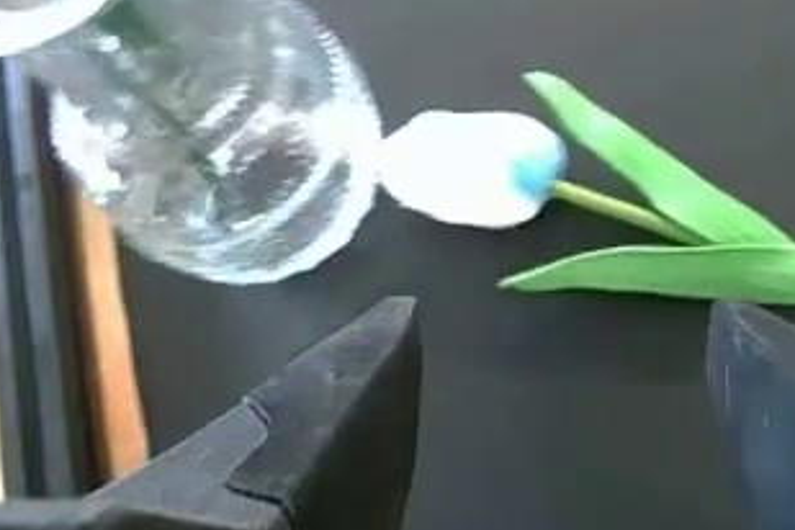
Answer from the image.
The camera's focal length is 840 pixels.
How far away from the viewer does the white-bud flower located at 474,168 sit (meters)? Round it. 0.23
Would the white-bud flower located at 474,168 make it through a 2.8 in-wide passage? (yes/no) Yes.
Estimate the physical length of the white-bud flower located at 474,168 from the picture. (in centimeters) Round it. 5
